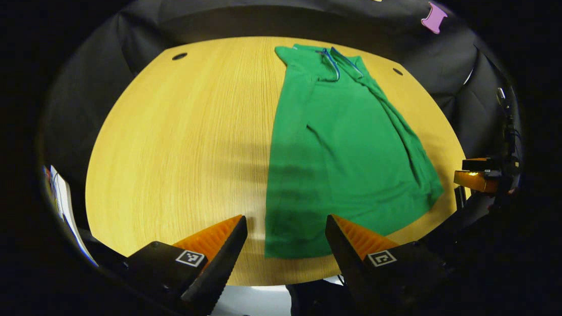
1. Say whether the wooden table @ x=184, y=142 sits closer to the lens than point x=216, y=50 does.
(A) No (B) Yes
B
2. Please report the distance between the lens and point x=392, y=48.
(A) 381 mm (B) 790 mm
A
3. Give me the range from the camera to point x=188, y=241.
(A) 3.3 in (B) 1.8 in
A
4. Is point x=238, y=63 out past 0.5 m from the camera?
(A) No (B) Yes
A
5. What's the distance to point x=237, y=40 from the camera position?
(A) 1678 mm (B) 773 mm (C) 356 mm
C
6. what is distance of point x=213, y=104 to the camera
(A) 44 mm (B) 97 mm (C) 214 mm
C
